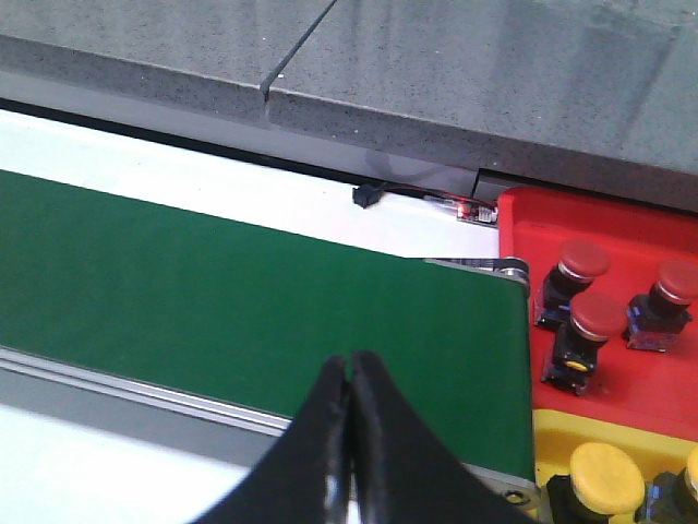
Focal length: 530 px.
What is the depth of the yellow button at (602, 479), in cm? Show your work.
True size ≈ 3.7 cm
Edges: (572, 479), (642, 479)
Size in pixels = 642 − 572 = 70 px
Depth = focal length × true size ÷ size in pixels = 530 × 3.7 ÷ 70 = 28.0 cm
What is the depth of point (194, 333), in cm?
33.5
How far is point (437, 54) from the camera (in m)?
0.621
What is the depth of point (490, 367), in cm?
33.7
